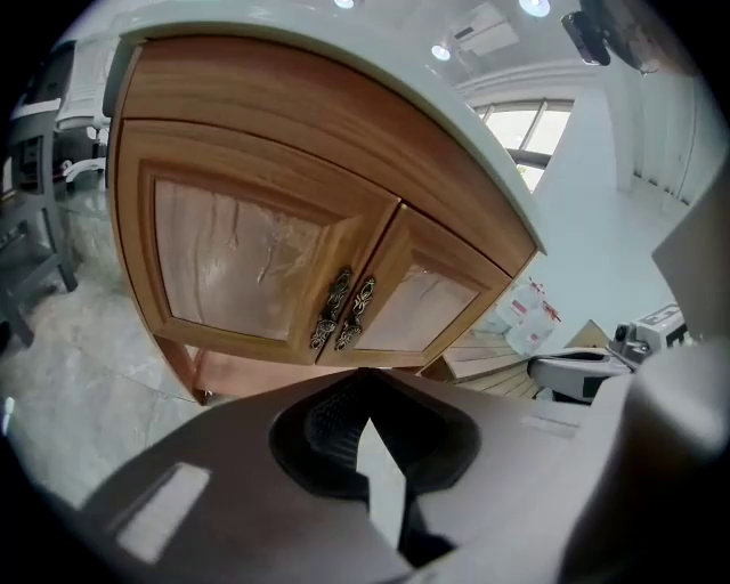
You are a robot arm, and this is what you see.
(1) Where in the image can you see the wooden cabinet?
Solution: [262, 227]
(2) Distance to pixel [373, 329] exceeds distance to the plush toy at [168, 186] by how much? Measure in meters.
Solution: Not in frame.
